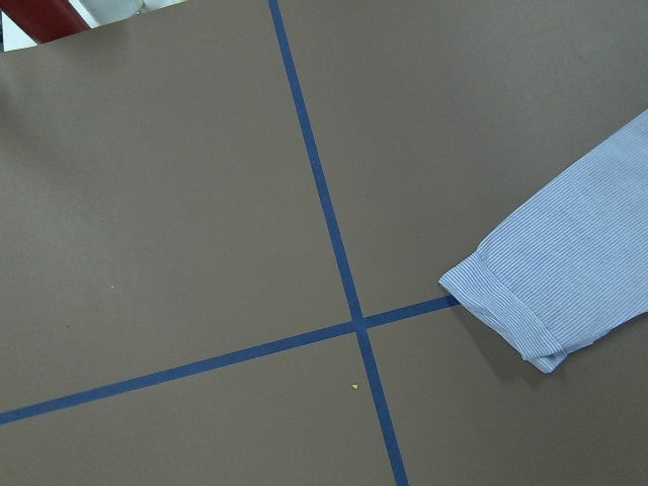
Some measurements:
Q: Which is at a greater distance from the camera, the surface at 273,367 or the surface at 146,19? Reply in plain English.
A: That would be the surface at 146,19.
Q: Determine whether the surface at 606,109 is positioned at a distance of less than 30 in from the camera.
A: Yes
Q: Camera-to-surface at 259,391 range? Reply in plain English.
A: 16.3 in from the camera.
